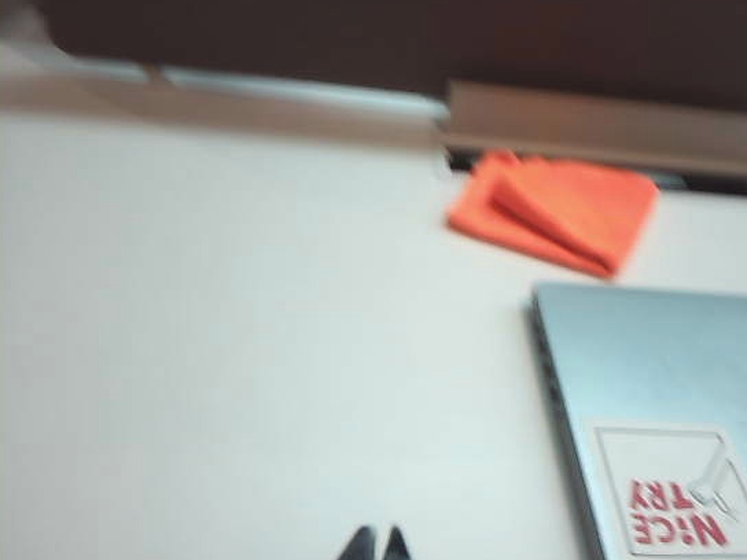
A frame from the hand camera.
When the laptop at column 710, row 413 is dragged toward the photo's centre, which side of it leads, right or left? left
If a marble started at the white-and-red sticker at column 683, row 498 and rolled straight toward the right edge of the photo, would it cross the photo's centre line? no
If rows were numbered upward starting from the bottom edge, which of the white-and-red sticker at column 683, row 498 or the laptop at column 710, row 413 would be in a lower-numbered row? the white-and-red sticker
